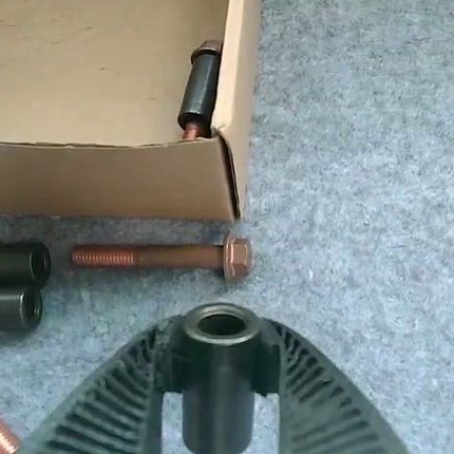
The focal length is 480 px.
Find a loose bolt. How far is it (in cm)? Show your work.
Pixel: (156, 256)
Endpoints: (71, 258), (251, 258)
Span in pixels = 251 - 71 = 180 px
Physical span: about 7.5 cm
Distance = focal length * physical span / span in pixels = 480 * 7.5 / 180 = 20.0 cm
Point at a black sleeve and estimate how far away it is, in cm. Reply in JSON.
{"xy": [218, 413], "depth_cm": 11.4}
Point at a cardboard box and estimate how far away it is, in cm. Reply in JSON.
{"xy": [89, 178], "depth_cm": 17.2}
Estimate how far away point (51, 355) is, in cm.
19.6
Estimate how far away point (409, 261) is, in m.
0.201
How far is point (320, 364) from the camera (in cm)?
10.7
